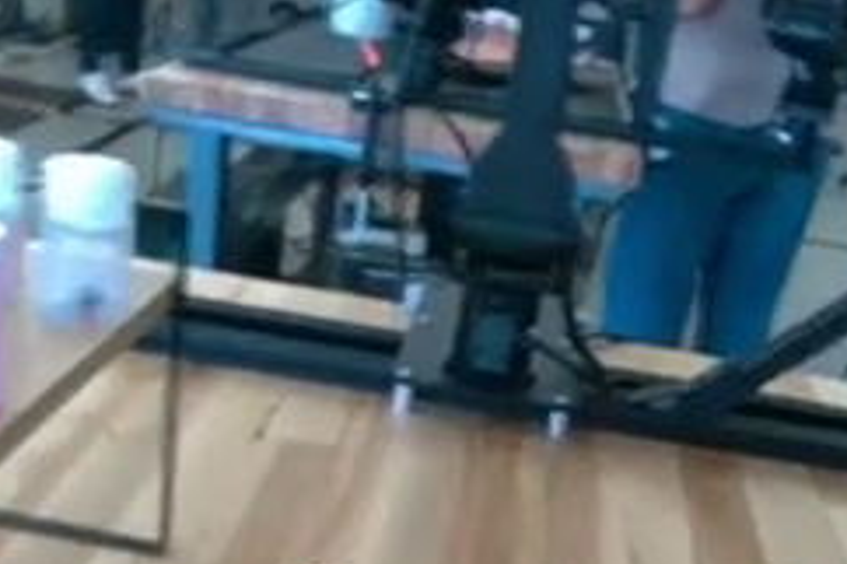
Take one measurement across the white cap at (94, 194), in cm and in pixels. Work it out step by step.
Real size ≈ 3.4 cm
Edge pixels: (43, 194), (134, 194)
Size in pixels = 134 − 43 = 91 px
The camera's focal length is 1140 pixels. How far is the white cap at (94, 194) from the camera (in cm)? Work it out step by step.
Depth = focal length × real size / size in pixels = 1140 × 3.4 / 91 = 42.6 cm
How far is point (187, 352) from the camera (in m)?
0.778
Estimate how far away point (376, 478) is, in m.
0.671
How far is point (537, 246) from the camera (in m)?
0.729
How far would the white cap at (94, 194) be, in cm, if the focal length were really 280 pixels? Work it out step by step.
Depth = focal length × real size / size in pixels = 280 × 3.4 / 91 = 10.5 cm
